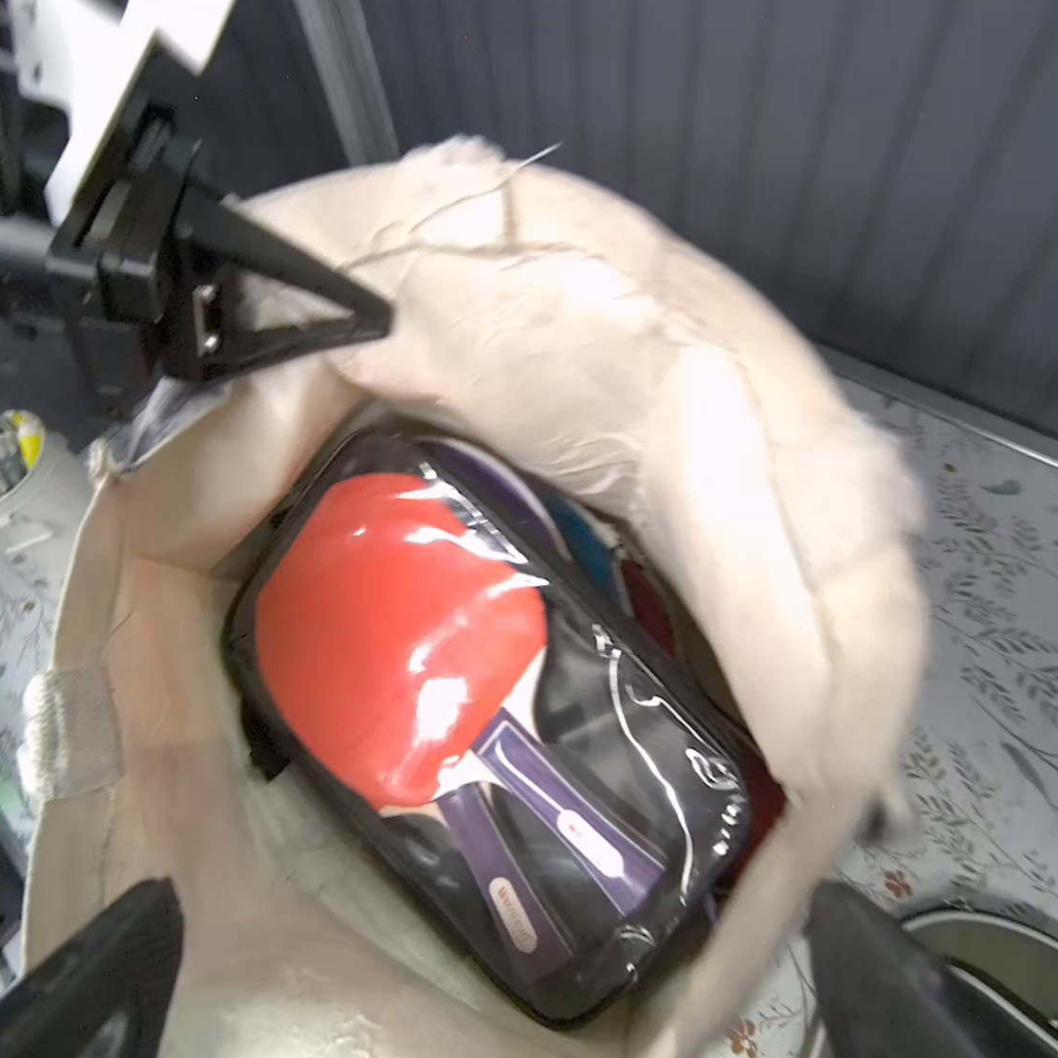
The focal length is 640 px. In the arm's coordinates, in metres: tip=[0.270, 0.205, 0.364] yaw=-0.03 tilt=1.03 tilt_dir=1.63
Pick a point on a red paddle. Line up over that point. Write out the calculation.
Red paddle: pixel (454, 687)
Going straight down, the gripper lands at: (573, 968)
Error right in the image ≈ -0.053 m
Error up in the image ≈ 0.113 m
Image right, in the arm's axes = (cos(yaw), sin(yaw)) = (cos(-0.03), sin(-0.03)) = (1.000, -0.030)
Image up, in the arm's axes = (-sin(yaw), cos(yaw)) = (0.030, 1.000)
Move = error right · image right + error up · image up = -0.053 · (1.000, -0.030) + 0.113 · (0.030, 1.000) = (-0.050, 0.115) m
Goal = tip + move = (0.270, 0.205) + (-0.050, 0.115) = (0.220, 0.320) m
Distance to move = √((-0.050)² + 0.115²) = 0.125 m
Lined up to begin with (within 0.02 m)? 0.125 ≥ 0.02, so no
